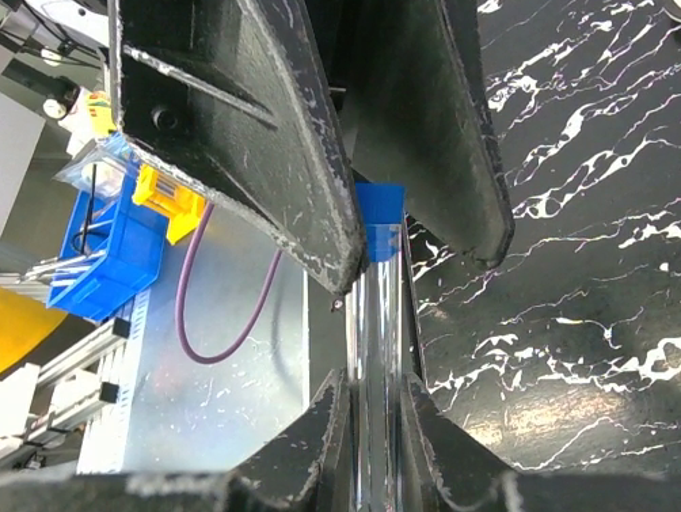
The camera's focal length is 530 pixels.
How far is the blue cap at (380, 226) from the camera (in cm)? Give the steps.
Real span ≈ 1.6 cm
Opposite edges: (380, 184), (380, 261)
Apparent span = 261 − 184 = 77 px
Distance = focal length × real span ÷ apparent span = 530 × 1.6 ÷ 77 = 11.0 cm
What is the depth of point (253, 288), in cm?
64.8
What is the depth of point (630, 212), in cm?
38.6
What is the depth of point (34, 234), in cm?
223.1
